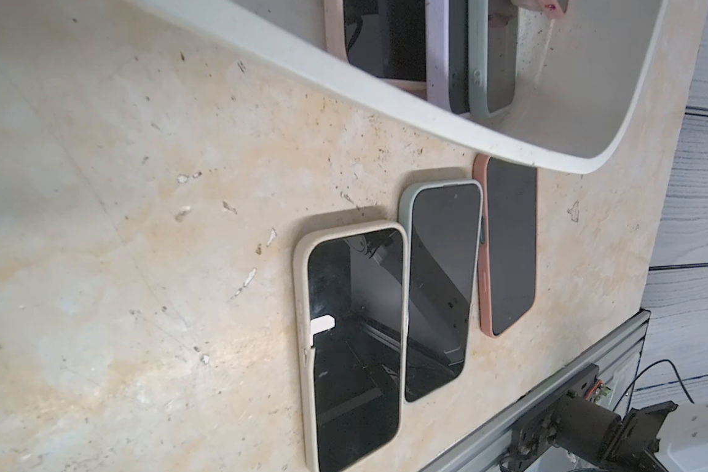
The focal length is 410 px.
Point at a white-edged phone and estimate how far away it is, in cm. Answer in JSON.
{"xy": [350, 262], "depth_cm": 23.0}
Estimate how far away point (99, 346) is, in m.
0.167
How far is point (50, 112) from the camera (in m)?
0.140
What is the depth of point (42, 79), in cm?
13.6
